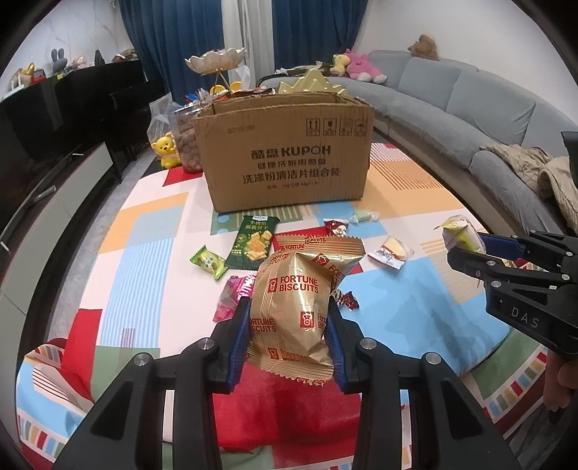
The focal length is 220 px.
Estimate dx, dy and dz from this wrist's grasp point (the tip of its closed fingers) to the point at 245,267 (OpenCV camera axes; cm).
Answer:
(-4.8, -0.9, 12.6)

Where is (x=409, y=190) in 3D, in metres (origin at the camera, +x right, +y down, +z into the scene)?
(0.227, -0.102, 0.359)

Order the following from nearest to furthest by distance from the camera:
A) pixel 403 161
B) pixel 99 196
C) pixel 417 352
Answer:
pixel 417 352 < pixel 403 161 < pixel 99 196

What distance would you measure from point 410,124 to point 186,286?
1.257m

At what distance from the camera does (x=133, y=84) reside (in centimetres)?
158.5

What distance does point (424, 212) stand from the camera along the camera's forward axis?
1.041 feet

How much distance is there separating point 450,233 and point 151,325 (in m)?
0.306

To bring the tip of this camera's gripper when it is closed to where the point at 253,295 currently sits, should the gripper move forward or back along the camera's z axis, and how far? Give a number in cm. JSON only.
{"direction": "back", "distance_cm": 2.3}

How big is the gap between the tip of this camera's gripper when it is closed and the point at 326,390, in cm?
10.2

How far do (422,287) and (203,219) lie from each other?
0.320m

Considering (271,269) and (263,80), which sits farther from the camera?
(263,80)

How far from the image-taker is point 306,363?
0.286 feet

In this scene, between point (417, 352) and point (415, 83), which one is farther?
point (415, 83)

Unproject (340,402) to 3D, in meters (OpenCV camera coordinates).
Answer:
(0.046, 0.135, 0.153)

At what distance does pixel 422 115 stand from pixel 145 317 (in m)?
1.310

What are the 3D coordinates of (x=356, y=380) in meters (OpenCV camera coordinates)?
(0.023, 0.044, 0.060)

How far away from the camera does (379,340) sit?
0.189 meters

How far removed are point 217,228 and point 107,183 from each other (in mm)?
1696

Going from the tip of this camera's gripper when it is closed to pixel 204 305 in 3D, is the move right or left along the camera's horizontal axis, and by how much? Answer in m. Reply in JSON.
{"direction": "left", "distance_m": 0.090}

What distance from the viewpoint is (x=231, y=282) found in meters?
0.209

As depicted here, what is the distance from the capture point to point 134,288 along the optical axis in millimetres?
242

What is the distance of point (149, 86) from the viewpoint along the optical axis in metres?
1.466

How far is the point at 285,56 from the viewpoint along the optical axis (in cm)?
189.7

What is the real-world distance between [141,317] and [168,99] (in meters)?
0.655

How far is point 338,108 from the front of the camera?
220 millimetres

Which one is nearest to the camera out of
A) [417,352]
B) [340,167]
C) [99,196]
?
[417,352]

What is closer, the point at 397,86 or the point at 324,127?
the point at 324,127
